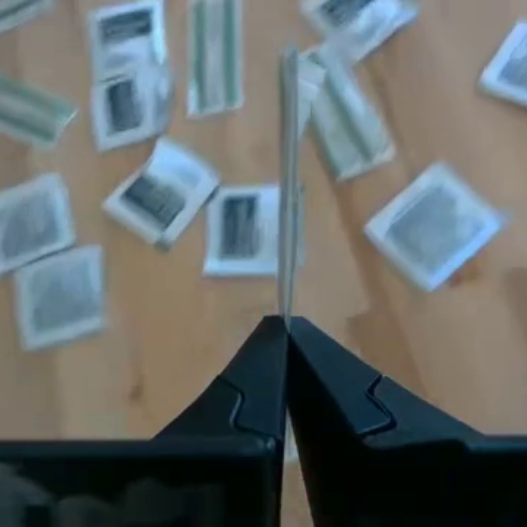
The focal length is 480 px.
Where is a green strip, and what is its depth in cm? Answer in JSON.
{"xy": [201, 87], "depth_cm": 30.3}
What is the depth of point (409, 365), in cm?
24.4
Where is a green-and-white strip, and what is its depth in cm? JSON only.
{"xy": [9, 107], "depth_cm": 32.1}
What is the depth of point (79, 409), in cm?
26.3
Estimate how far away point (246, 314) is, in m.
0.263
